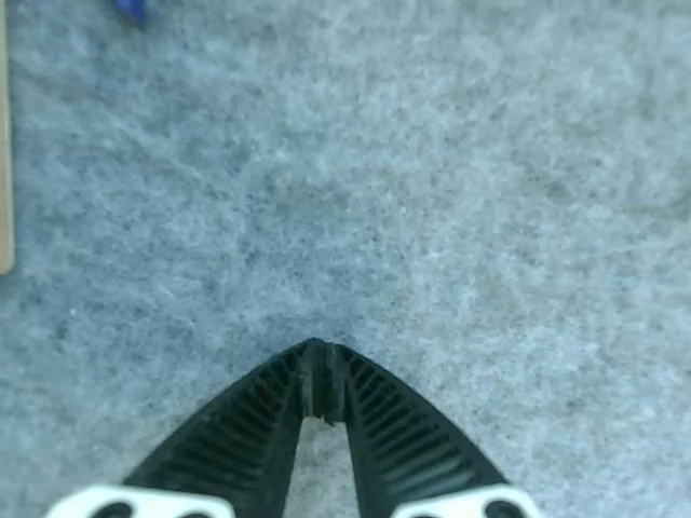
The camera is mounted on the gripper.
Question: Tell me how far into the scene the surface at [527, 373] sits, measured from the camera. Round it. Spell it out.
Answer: Twelve centimetres.

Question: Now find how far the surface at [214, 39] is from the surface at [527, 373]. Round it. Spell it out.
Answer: Ten centimetres.

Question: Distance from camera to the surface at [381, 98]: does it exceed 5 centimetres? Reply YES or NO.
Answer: YES.

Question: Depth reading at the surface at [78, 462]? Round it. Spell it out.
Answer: Twelve centimetres.

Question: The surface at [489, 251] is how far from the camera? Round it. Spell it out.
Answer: Eleven centimetres.

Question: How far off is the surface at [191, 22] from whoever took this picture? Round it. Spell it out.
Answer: Ten centimetres.

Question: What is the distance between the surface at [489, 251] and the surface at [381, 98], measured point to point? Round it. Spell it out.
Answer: Four centimetres.

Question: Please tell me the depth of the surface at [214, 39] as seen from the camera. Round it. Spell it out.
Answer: Ten centimetres.

